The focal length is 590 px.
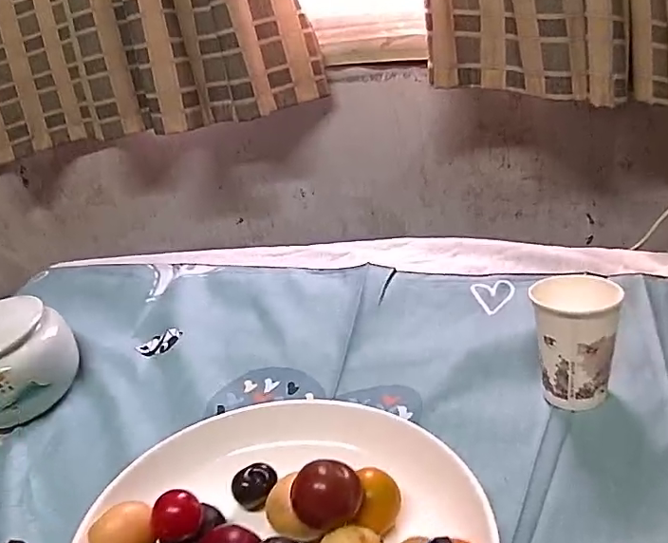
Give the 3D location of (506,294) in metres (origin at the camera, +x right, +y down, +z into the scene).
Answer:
(0.162, 0.017, 0.535)

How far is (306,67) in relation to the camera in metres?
0.972

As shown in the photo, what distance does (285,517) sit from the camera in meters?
0.319

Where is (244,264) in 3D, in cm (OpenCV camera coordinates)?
(-10.1, -0.9, 65.9)

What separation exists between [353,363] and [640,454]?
24.1 cm

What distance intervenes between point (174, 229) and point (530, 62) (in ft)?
2.603

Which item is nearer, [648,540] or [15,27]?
[648,540]

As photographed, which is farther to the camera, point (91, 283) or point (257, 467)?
point (91, 283)

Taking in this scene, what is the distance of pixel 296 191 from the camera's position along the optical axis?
1.141 meters

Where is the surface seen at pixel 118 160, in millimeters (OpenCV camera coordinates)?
(-441, -246, 1160)

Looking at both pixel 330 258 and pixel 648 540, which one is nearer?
pixel 648 540

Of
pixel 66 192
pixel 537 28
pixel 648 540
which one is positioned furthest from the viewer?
pixel 66 192

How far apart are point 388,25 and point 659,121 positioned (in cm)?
50.6

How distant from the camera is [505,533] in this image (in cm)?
31.9

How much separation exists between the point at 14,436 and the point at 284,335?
26.2 cm

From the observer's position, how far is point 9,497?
14.69 inches

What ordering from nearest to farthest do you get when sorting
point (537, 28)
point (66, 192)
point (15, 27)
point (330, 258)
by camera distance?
point (330, 258)
point (537, 28)
point (15, 27)
point (66, 192)

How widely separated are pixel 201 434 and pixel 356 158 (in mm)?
782

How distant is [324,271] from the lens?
61.3cm

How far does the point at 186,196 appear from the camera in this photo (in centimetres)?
118.0

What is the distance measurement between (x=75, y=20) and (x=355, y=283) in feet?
2.416

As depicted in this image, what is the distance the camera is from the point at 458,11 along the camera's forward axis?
0.823m

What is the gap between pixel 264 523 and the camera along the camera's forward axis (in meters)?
0.343
